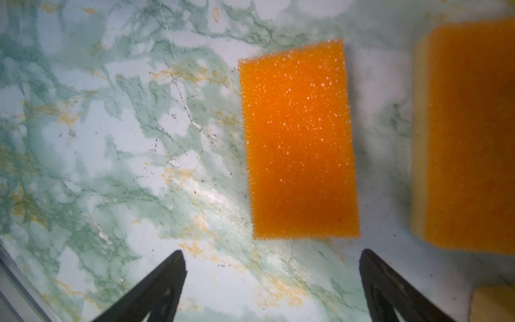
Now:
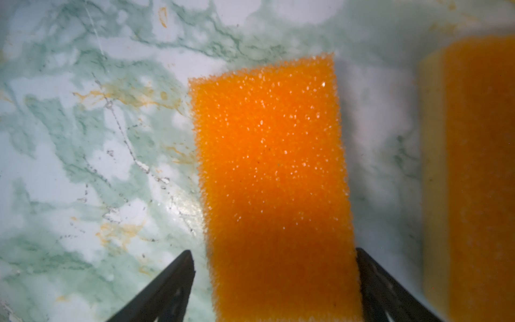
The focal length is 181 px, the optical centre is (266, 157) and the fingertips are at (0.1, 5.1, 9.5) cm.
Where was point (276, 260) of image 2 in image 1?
[295, 186]
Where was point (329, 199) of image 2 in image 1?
[337, 144]
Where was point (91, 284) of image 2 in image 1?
[157, 212]
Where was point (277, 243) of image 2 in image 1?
[298, 176]
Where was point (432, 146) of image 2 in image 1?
[419, 109]
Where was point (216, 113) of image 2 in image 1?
[257, 83]
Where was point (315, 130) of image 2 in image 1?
[328, 94]
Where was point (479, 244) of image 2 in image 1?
[449, 179]
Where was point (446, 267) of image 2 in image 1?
[424, 199]
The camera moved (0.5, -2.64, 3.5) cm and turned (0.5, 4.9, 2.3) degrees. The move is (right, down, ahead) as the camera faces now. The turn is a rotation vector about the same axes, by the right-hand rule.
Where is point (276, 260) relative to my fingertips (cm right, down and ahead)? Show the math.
Match in image 1: (295, 186)
Lens distortion: small
Without the rotation = (295, 186) rotated by (-0.5, -4.9, -2.3) degrees = (280, 186)
Parallax in y = 186 − 260 = -74 px
Pixels from centre = 186 − 157 = 29 px
Depth = (focal length × move down − pixels from centre × move ahead) ÷ parallax = (181 × (-2.64) − 29 × 3.5) ÷ (-74) = (-477.84 − 101.5) ÷ (-74) = -579.34 ÷ (-74) = 7.8 cm
Right of the camera ≈ 0.5 cm
Down from the camera ≈ 4.2 cm
Offset = (right, down, depth) − fingertips = (0.5, 4.2, 7.8) − (0.1, 5.1, 9.5) = (0.4, -0.9, -1.7) cm
Between the fingers? maybe
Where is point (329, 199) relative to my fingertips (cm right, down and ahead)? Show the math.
Match in image 1: (337, 144)
Lens distortion: small
Without the rotation = (337, 144) rotated by (-0.5, -4.9, -2.3) degrees = (319, 143)
Parallax in y = 143 − 199 = -56 px
Pixels from centre = 143 − 157 = -14 px
Depth = (focal length × move down − pixels from centre × move ahead) ÷ parallax = (181 × (-2.64) − (-14) × 3.5) ÷ (-56) = (-477.84 − (-49)) ÷ (-56) = -428.84 ÷ (-56) = 7.7 cm
Right of the camera = (x − centre x) × depth ÷ focal length = (329 − 266) × 7.7 ÷ 181 = 2.7 cm
Down from the camera = (y − centre y) × depth ÷ focal length = (199 − 157) × 7.7 ÷ 181 = 1.8 cm
Offset = (right, down, depth) − fingertips = (2.7, 1.8, 7.7) − (0.1, 5.1, 9.5) = (2.6, -3.3, -1.8) cm
Between the fingers? no
